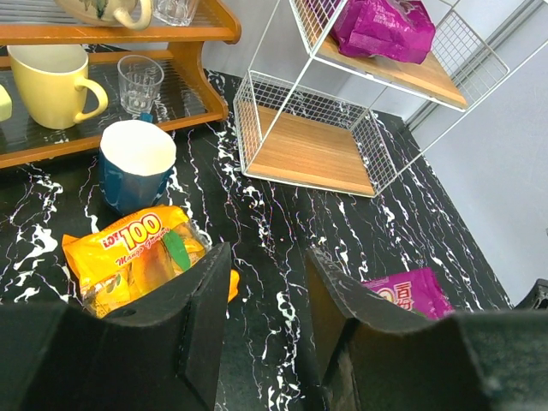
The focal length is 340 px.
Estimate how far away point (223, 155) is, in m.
0.591
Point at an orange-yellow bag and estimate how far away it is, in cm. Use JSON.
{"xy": [122, 261], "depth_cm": 36.7}
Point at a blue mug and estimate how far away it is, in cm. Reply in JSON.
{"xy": [138, 151], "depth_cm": 37.7}
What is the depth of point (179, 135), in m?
0.571
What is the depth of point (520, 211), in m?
0.767
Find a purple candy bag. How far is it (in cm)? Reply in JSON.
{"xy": [392, 29], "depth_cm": 40.6}
